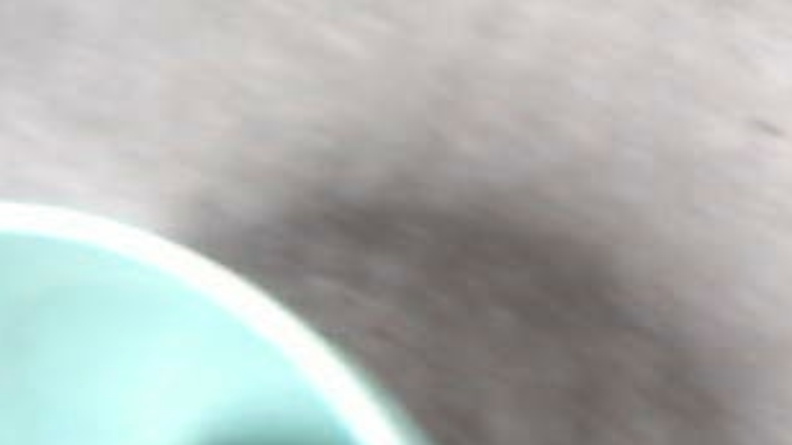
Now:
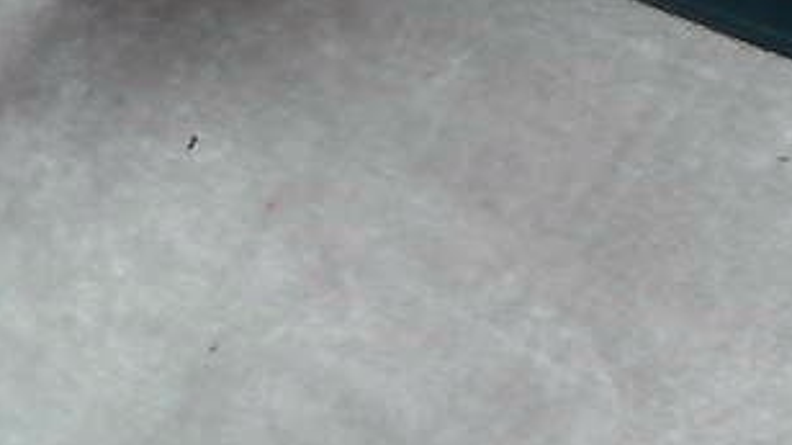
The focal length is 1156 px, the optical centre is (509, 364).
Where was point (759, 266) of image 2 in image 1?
[725, 364]
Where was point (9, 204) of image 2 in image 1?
out of view
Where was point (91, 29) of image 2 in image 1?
out of view
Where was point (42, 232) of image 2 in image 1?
out of view
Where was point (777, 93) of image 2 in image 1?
out of view
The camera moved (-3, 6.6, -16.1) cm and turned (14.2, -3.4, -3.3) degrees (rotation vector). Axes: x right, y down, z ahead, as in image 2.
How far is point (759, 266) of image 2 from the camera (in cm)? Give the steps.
Same point in image 1: (725, 364)
Lens distortion: small
Corrected for the turn = (725, 364) rotated by (-14.2, 3.4, 3.3) degrees = (797, 674)
Shift in y = 674 - 266 = 408 px
Pixels from centre = 674 - 364 = 310 px
Depth = (focal length * move down - pixels from centre * move ahead) / shift = (1156 * 6.6 - 310 * (-16.1)) / 408 = (7629.6 - (-4991)) / 408 = 12620.6 / 408 = 30.9 cm
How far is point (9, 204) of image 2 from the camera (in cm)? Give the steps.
Same point in image 1: out of view, so can't triangulate
Depth ~ 41.1 cm
